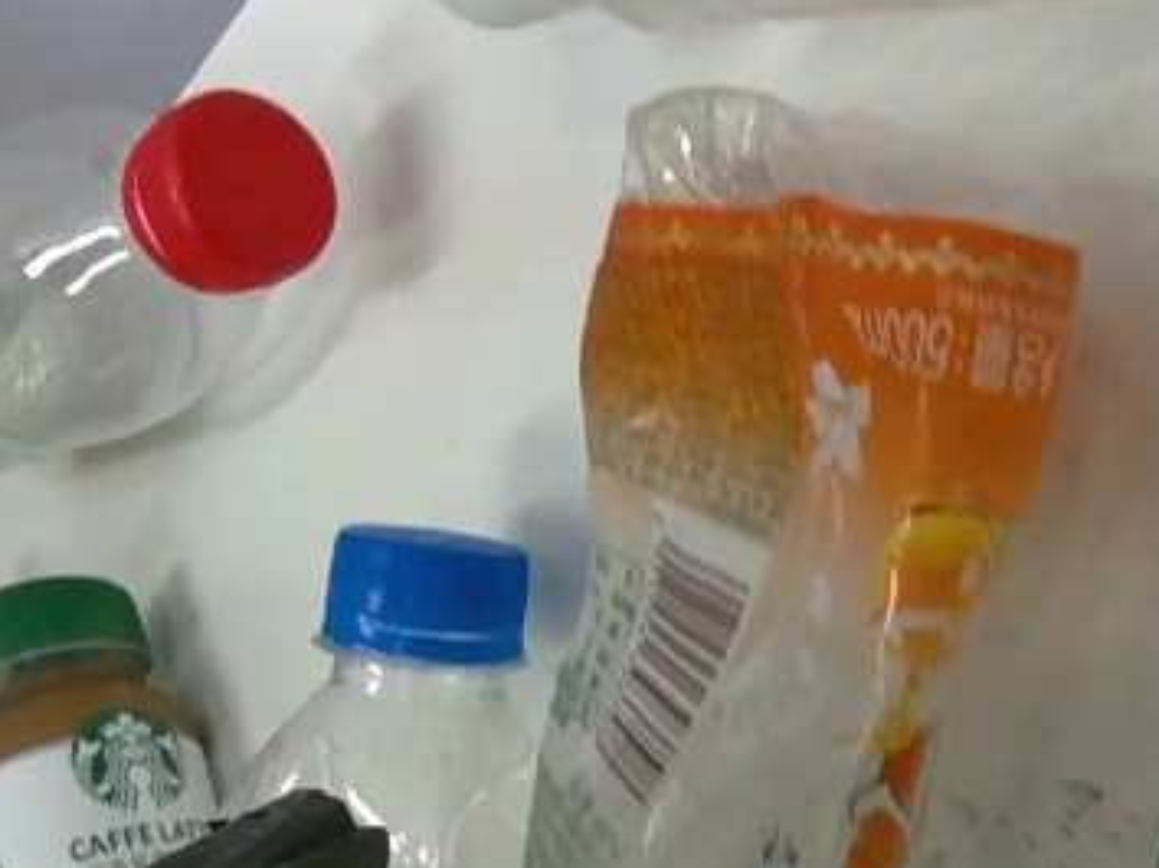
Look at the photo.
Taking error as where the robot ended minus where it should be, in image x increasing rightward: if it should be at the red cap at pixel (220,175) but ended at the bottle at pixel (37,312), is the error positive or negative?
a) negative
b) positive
a) negative
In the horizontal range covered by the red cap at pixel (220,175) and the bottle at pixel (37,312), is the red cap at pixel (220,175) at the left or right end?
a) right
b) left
a) right
